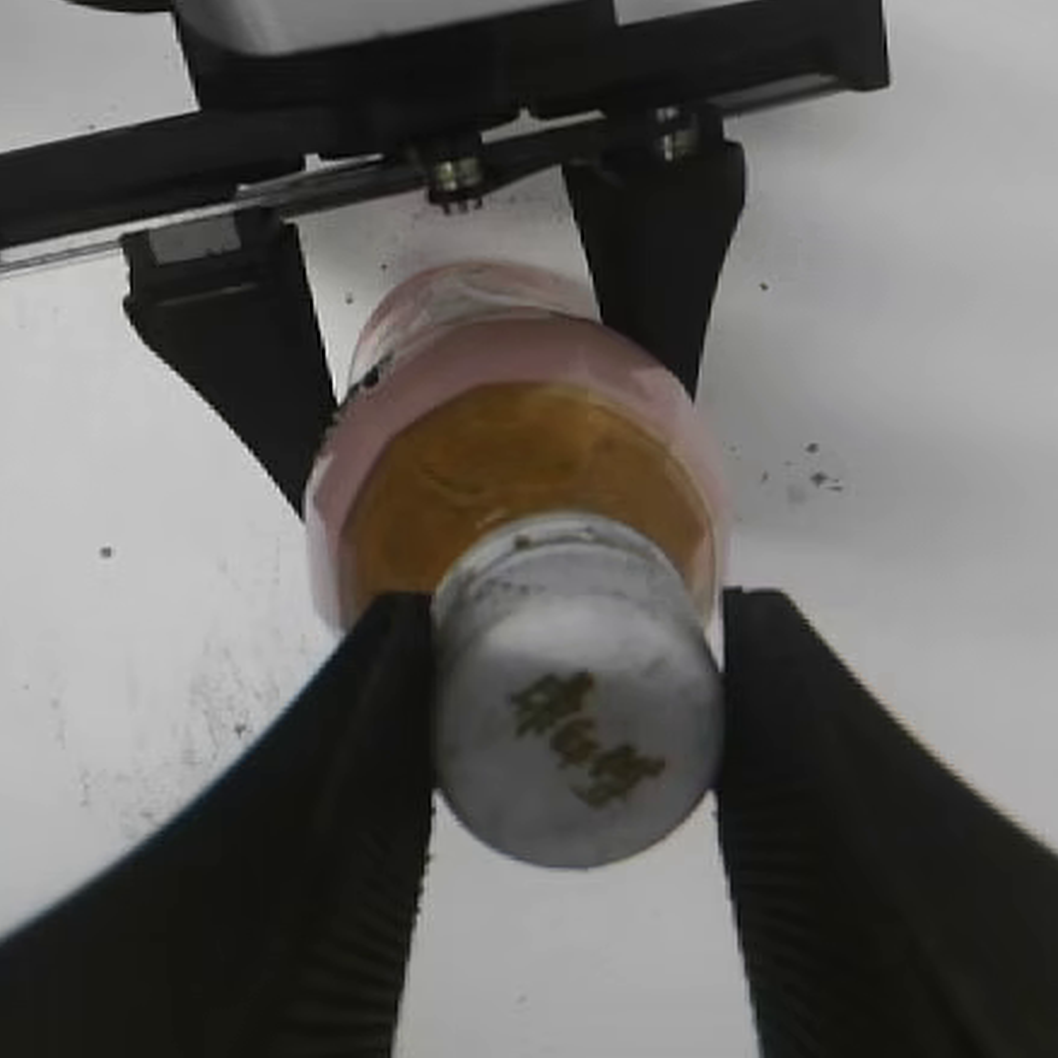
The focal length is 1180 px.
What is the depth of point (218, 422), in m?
0.32
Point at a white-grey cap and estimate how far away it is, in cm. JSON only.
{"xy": [579, 683], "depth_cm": 9.9}
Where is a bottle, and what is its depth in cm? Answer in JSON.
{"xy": [516, 468], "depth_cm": 13.7}
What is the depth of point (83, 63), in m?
0.30
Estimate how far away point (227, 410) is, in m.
0.18
